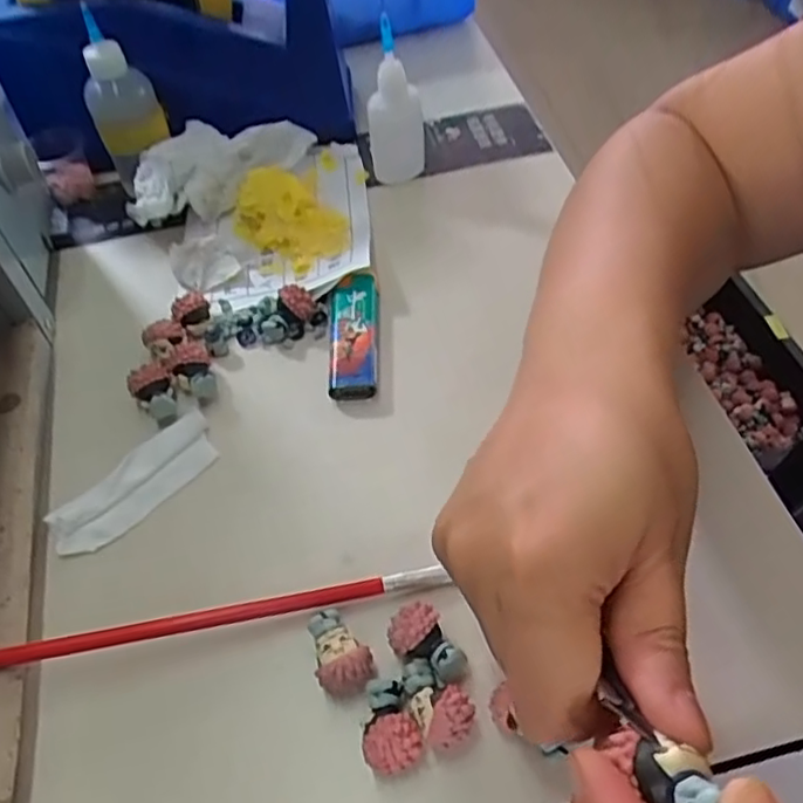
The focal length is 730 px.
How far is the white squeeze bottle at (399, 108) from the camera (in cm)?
40.4
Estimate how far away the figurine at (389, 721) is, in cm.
24.6
